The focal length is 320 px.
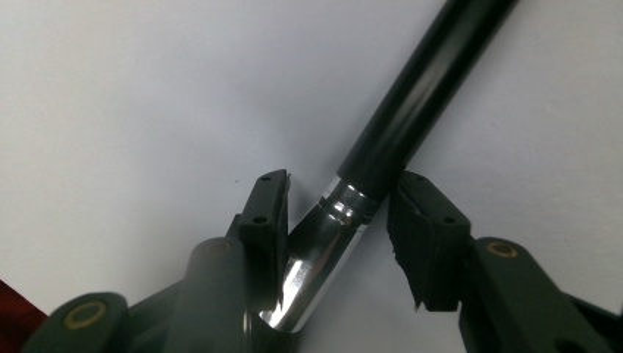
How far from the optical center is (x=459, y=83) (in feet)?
0.288

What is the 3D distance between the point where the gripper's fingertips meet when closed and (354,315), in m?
0.046

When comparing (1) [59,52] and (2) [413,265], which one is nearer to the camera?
(2) [413,265]

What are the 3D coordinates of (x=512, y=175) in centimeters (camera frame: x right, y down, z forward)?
(6.3, 0.0, 10.0)

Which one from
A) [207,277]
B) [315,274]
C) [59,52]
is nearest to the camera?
[207,277]

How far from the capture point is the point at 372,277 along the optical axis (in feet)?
0.371

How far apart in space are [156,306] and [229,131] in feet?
0.215

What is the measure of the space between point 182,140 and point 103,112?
3.3cm

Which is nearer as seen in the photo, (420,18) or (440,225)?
(440,225)

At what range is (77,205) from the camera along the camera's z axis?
5.02 inches

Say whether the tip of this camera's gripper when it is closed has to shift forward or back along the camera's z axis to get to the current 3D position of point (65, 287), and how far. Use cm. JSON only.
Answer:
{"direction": "forward", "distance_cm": 2.4}

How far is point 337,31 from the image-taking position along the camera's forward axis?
10.1 centimetres

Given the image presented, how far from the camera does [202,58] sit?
0.358 feet

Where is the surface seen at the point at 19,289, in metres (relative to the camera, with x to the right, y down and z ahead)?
(-0.128, 0.050, 0.140)

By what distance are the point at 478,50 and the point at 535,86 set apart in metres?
0.025

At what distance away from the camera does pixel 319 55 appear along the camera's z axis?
103 millimetres

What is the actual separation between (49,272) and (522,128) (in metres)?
0.190

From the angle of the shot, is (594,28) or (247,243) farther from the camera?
(594,28)

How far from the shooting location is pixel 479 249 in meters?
0.064

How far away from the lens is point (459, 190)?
103mm

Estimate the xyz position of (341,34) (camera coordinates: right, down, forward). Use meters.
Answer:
(0.010, -0.045, 0.101)

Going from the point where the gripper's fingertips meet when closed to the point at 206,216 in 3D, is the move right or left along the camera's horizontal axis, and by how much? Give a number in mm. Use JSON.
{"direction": "left", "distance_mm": 48}

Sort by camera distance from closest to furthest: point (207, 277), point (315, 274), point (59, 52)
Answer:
point (207, 277), point (315, 274), point (59, 52)

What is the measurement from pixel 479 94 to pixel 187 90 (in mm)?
96

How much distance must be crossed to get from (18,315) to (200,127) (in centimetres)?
17.2

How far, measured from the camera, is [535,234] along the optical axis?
0.102 m

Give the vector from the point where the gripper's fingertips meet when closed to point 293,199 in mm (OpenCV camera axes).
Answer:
(-15, 2, 0)
